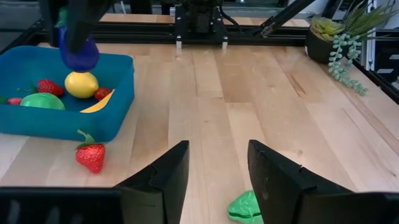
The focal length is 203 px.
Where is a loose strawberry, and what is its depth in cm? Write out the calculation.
Position in the image: (91, 156)
Endpoints: (77, 150), (104, 153)
Size in the image = √((104 - 77)² + (153 - 150)²) = 27 px
Actual size ≈ 3.0 cm
Depth = focal length · actual size / size in the image = 203 · 3.0 / 27 = 22.6 cm
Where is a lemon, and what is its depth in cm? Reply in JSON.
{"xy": [82, 85], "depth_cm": 29.8}
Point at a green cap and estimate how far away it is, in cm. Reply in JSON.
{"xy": [63, 17], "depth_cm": 19.1}
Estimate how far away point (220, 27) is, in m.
0.486
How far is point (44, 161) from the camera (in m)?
0.246
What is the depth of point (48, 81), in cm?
30.8
